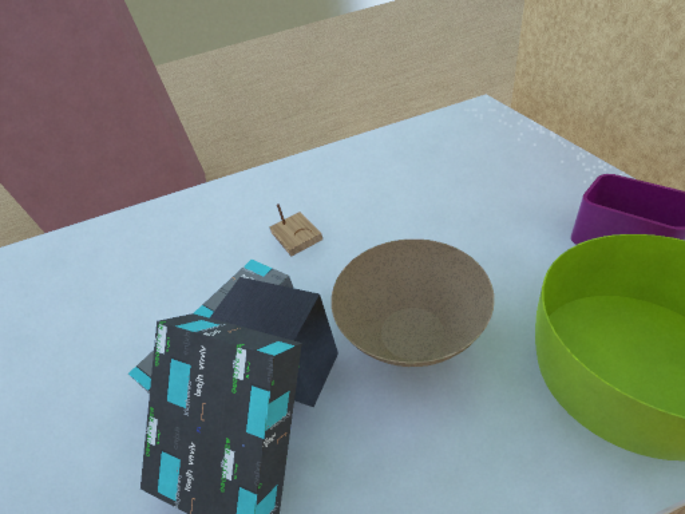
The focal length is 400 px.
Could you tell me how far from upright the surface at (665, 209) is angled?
0°
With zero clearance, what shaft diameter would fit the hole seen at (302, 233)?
1.1 inches
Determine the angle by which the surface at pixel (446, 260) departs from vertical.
27°
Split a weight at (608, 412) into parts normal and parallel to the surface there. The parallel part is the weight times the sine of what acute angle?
86°
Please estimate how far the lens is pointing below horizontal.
43°
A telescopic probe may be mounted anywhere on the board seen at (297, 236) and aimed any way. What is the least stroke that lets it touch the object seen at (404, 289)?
6.0 inches
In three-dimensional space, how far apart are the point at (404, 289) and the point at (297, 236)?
8.3 inches
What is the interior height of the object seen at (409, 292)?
2.9 inches
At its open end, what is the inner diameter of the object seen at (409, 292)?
6.6 inches
